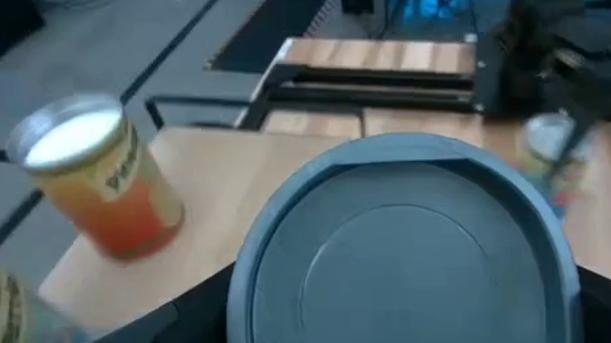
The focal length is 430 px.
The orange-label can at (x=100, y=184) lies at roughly 27.1 centimetres from the camera.
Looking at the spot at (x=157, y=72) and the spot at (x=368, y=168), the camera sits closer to the spot at (x=368, y=168).
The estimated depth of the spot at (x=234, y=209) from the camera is 33.7 centimetres.
